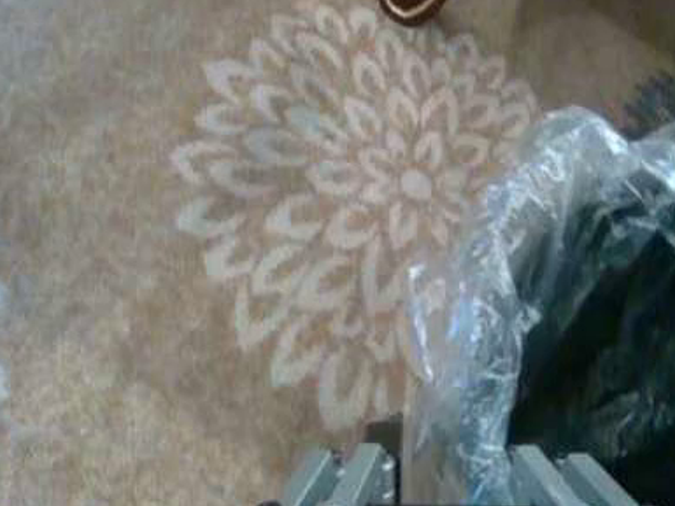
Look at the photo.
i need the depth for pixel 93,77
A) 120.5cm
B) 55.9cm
B) 55.9cm
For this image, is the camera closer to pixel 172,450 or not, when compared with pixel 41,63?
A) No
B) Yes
B) Yes
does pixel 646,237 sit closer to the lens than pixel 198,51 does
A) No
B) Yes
B) Yes
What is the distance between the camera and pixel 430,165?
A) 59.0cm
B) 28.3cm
A) 59.0cm
